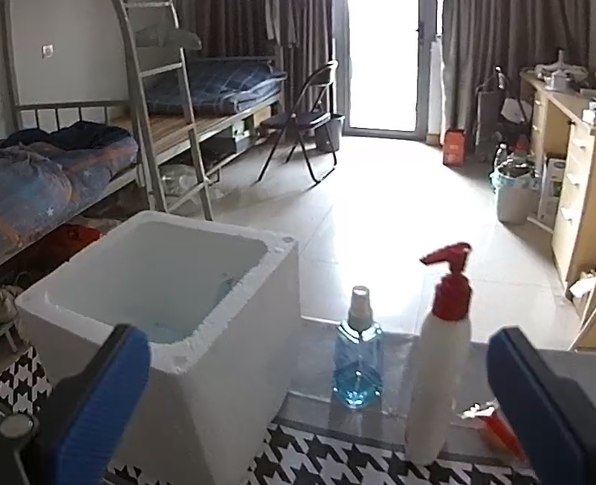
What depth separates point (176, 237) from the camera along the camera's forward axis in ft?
1.288

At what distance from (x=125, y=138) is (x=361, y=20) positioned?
2.367m

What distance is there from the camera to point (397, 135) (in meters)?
3.624

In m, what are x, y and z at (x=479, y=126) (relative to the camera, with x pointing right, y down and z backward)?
(1.223, -0.770, -2.819)

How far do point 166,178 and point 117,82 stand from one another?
1244 mm

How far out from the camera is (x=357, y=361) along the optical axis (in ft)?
1.234

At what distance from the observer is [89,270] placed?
341mm

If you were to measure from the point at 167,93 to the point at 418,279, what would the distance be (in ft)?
6.980

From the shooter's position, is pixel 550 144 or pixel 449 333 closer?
pixel 449 333

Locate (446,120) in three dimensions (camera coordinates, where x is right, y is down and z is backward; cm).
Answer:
(111.9, -91.3, -322.1)

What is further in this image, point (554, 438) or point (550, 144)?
point (550, 144)

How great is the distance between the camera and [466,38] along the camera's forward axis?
2.936m

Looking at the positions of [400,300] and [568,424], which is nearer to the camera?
[568,424]

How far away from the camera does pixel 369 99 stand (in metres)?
3.570

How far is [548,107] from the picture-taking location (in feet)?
6.615

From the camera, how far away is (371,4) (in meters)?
3.209

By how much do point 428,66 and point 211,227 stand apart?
3383 mm
